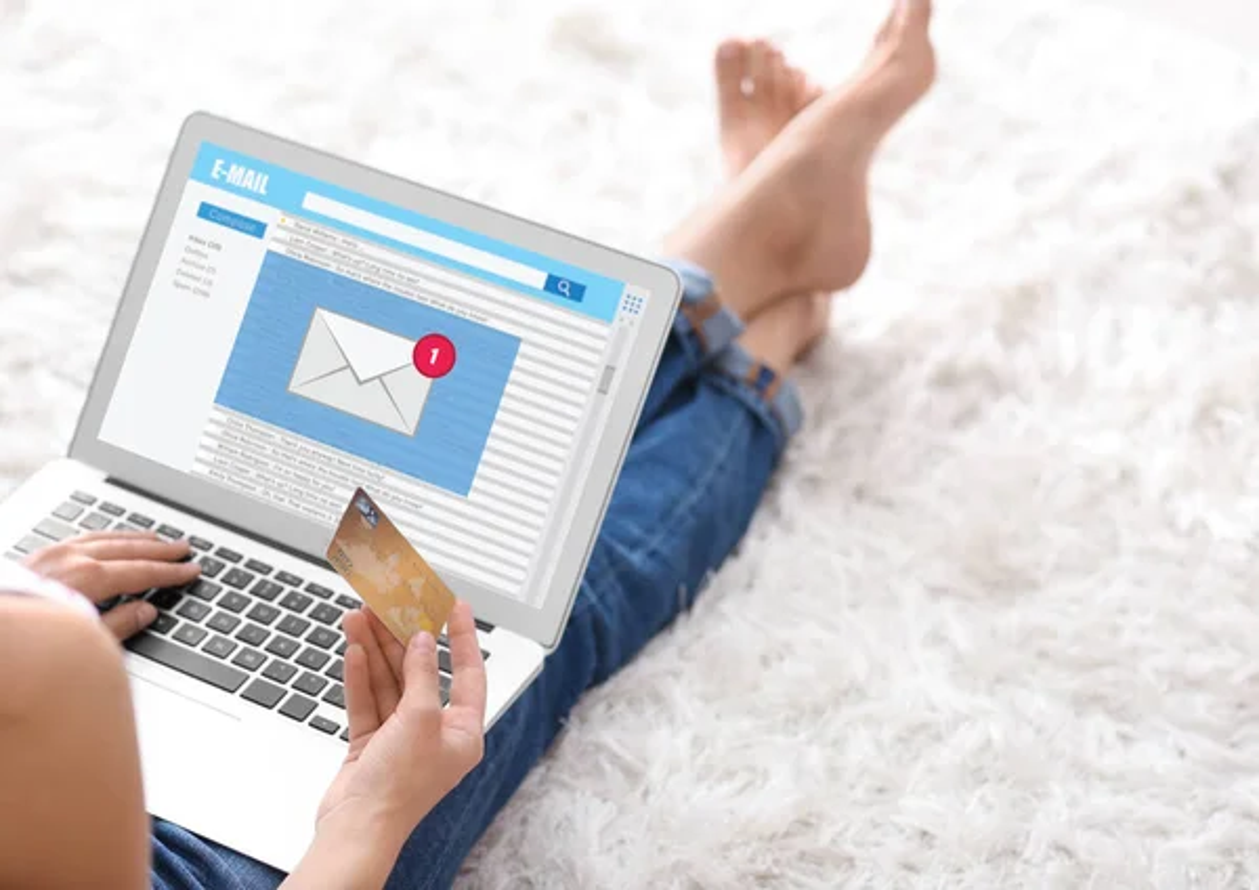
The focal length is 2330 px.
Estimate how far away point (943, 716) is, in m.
1.706
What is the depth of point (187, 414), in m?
1.553
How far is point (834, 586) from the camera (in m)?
1.810
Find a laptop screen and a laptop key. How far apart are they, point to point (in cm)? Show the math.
Laptop screen: at (374, 366), depth: about 152.3 cm
Laptop key: at (187, 662), depth: about 147.4 cm
Difference across the image: about 22.0 cm
Depth difference = 152.3 - 147.4 = 4.9 cm
Distance = sqrt(difference across the image^2 + depth difference^2) = sqrt(22.0^2 + 4.9^2) = 22.5 cm
